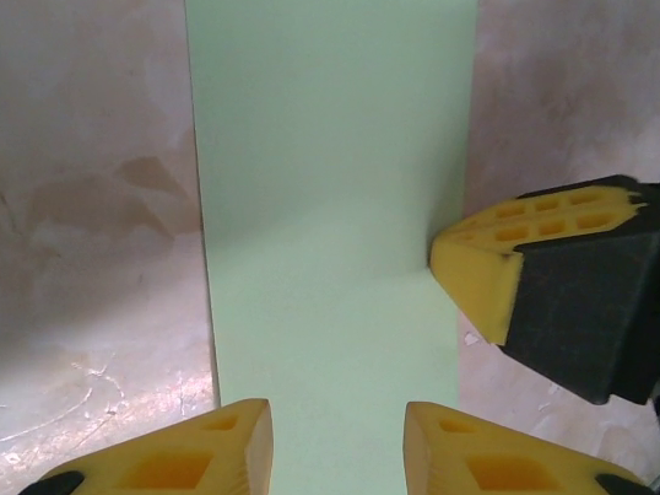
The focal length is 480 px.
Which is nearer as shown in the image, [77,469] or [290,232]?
[77,469]

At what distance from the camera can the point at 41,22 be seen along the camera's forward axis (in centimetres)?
9.7

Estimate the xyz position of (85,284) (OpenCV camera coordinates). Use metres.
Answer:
(-0.056, 0.008, 0.110)

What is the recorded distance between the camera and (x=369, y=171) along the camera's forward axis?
15.2 cm

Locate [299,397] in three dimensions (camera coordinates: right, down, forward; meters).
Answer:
(-0.009, 0.047, 0.152)

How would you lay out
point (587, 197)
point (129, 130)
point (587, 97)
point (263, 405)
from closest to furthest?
1. point (263, 405)
2. point (129, 130)
3. point (587, 197)
4. point (587, 97)

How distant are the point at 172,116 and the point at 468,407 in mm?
166

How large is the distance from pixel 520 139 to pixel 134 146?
149 millimetres

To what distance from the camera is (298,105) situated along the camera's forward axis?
134mm

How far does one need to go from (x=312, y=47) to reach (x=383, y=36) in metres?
0.026

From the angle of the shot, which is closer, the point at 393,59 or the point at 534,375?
the point at 393,59

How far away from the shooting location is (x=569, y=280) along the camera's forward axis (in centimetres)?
13.3

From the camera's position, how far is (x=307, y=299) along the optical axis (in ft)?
0.483

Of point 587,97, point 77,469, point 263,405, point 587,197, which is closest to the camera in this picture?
point 77,469

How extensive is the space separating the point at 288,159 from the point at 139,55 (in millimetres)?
45

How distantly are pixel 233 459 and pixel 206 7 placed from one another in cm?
10.0

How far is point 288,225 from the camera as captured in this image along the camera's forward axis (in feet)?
0.456

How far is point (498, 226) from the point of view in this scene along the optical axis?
15.8 cm

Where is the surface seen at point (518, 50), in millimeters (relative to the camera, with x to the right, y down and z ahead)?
(72, -75, 183)

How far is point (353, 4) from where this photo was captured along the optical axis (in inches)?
5.43

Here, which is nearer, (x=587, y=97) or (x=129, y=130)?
(x=129, y=130)

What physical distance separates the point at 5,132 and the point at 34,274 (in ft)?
0.099

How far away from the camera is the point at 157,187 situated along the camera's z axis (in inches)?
4.57
